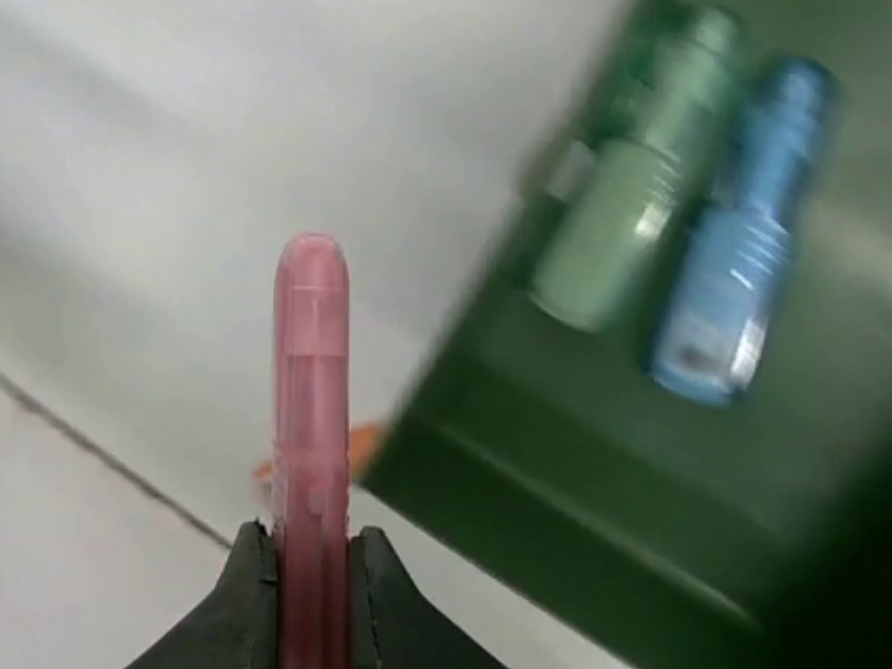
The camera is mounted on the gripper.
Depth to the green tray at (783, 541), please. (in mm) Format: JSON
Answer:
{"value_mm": 230}
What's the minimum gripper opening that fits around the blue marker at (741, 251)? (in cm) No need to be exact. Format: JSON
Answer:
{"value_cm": 2}
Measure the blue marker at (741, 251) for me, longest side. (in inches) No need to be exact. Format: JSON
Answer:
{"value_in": 3}
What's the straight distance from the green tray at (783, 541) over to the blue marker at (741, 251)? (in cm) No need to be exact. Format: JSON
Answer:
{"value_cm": 8}
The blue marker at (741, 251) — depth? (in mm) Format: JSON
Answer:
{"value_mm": 208}
